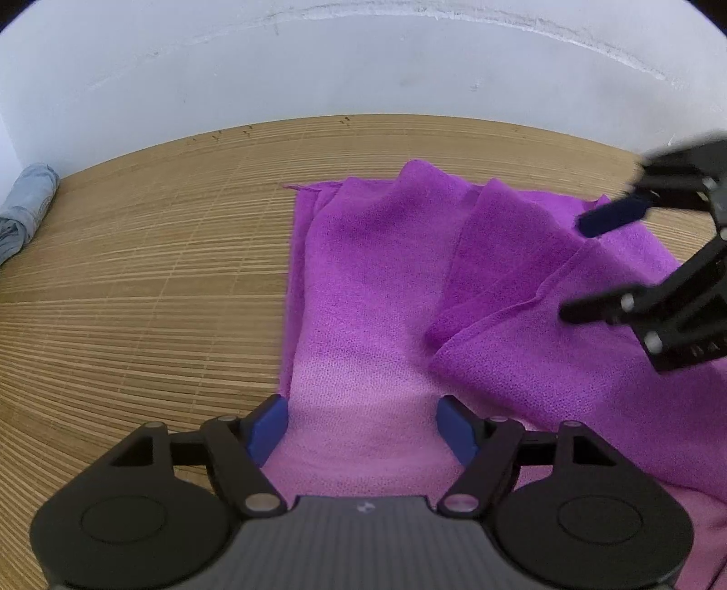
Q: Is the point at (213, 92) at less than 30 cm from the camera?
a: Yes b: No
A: b
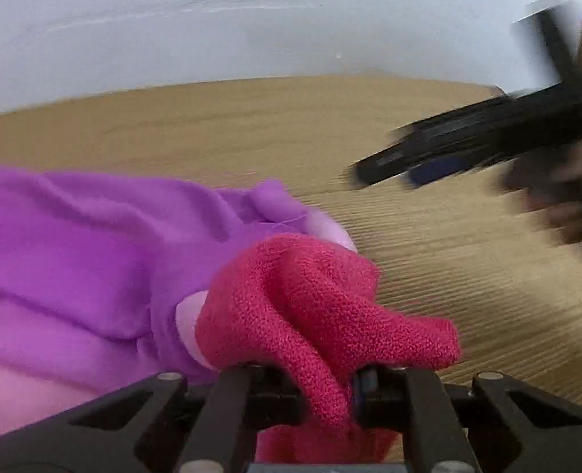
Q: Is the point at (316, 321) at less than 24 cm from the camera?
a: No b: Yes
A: b
